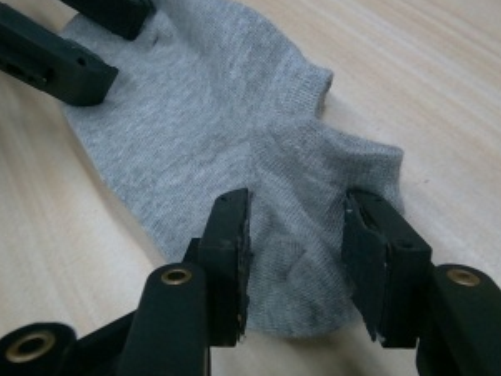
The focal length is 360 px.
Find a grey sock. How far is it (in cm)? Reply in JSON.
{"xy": [203, 127], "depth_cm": 13.3}
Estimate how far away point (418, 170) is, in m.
0.12
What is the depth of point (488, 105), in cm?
13.0
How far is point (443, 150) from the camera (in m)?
0.13
